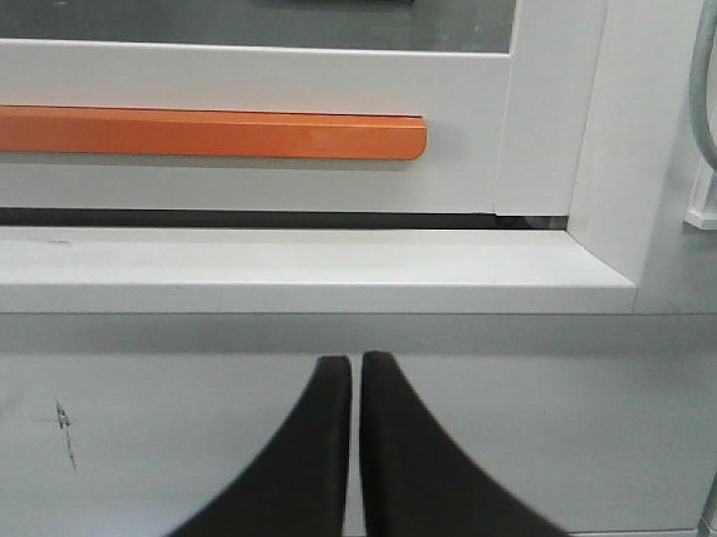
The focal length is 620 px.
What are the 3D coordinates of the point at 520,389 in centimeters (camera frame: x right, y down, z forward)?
(10.7, 8.0, 41.8)

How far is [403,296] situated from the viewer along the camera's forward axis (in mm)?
376

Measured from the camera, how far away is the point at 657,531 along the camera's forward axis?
488 mm

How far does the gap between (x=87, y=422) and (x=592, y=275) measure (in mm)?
335

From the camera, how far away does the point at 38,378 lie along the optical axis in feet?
1.271

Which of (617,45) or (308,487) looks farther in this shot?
(617,45)

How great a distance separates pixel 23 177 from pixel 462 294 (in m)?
0.287

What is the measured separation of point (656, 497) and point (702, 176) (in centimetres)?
25.5

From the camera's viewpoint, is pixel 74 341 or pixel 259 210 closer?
pixel 74 341

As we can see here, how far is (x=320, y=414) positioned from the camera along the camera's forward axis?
9.3 cm

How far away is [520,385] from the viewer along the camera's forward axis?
41.7 centimetres

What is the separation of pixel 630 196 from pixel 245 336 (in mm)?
252

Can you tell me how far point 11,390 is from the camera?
1.280 feet

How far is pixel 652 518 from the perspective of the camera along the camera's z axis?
484mm

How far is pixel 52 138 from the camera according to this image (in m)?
0.374

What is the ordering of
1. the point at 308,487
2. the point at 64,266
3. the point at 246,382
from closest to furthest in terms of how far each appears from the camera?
the point at 308,487
the point at 64,266
the point at 246,382

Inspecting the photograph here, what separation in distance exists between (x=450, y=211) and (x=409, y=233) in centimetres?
3.3

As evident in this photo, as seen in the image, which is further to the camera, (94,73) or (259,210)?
(259,210)

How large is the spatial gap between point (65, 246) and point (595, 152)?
0.345 meters

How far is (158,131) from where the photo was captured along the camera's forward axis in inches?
14.82

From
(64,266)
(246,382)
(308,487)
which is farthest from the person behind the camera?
(246,382)

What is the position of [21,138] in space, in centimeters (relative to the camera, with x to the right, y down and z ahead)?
(-20.2, -7.8, 37.3)

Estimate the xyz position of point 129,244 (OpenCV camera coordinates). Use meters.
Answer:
(-0.144, -0.016, 0.393)
